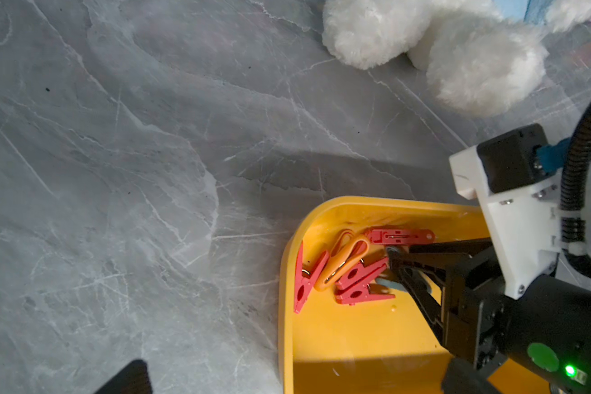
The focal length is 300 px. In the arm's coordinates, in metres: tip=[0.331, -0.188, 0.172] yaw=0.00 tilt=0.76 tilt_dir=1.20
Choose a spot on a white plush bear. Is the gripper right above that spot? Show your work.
White plush bear: at (469, 23)
Where the gripper would land: (237, 317)
Gap right in the picture ≈ 0.143 m
Gap up in the picture ≈ 0.199 m
Picture right, in the arm's axes = (cos(yaw), sin(yaw)) = (cos(0.00), sin(0.00)) = (1.000, 0.000)
Picture up, in the arm's axes = (-sin(yaw), cos(yaw)) = (0.000, 1.000)
Move = gap right × picture right + gap up × picture up = 0.143 × (1.000, 0.000) + 0.199 × (0.000, 1.000) = (0.143, 0.199) m
Target = tip + move = (0.331, -0.188) + (0.143, 0.199) = (0.474, 0.011) m
Distance to move = √(0.143² + 0.199²) = 0.245 m
Lined up (within 0.02 m)? 0.245 ≥ 0.02, so no
